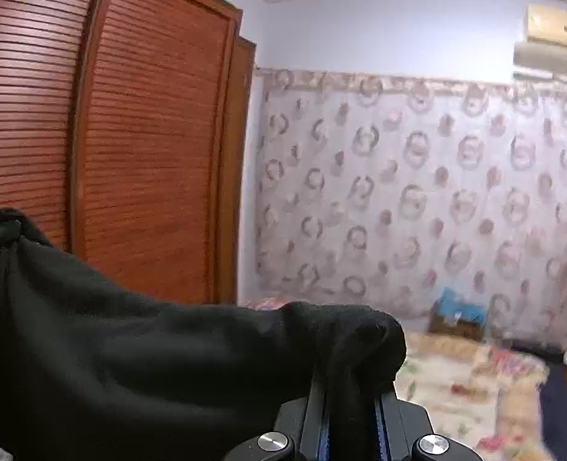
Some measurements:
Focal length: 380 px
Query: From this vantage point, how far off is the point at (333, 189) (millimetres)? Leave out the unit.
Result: 2410
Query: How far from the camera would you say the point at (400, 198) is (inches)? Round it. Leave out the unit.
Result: 87
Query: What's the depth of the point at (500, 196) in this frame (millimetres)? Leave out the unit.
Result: 1918
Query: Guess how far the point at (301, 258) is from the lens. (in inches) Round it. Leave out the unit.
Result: 101
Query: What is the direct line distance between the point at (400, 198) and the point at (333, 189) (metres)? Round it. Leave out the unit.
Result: 0.44
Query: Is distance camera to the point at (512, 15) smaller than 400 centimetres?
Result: yes
